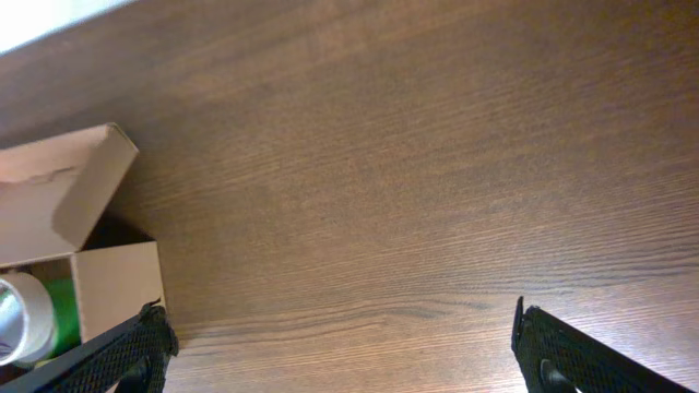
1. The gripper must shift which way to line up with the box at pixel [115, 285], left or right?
The answer is left.
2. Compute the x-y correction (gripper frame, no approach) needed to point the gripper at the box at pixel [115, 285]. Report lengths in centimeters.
Move the gripper 22.3 centimeters to the left and 14.8 centimeters down.
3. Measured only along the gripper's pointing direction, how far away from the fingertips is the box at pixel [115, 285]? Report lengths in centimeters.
19.7 centimeters or so.
